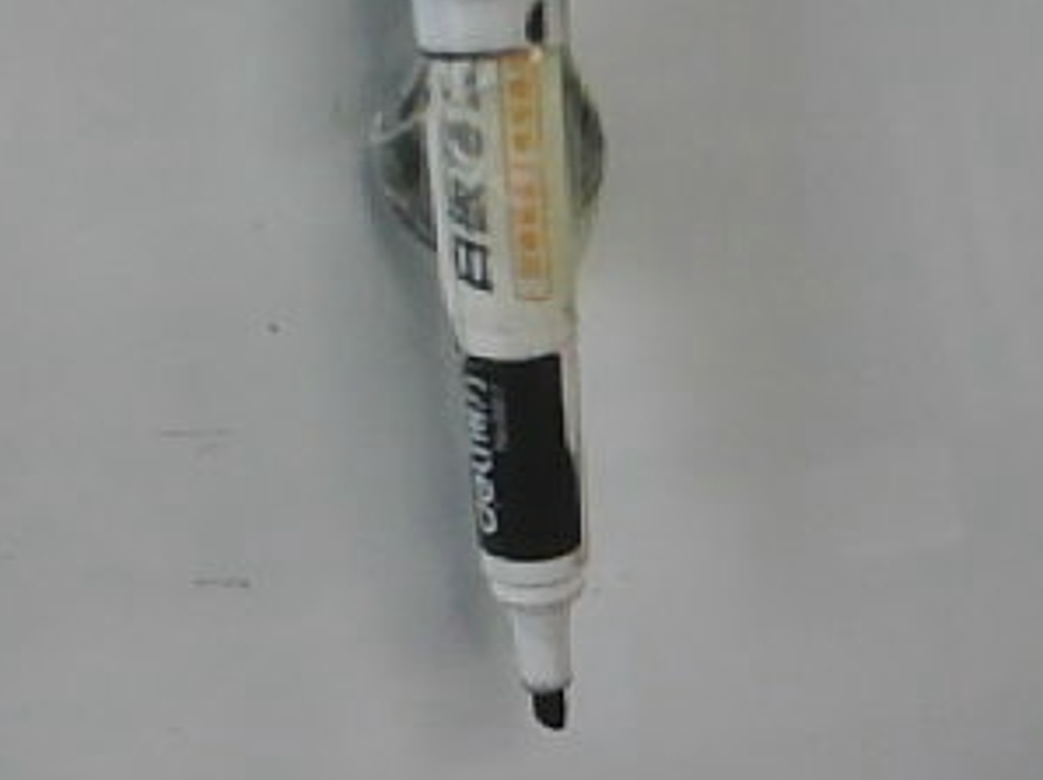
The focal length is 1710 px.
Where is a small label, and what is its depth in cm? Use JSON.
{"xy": [512, 396], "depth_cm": 21.0}
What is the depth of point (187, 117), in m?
0.221
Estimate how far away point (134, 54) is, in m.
0.217
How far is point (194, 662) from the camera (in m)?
0.252
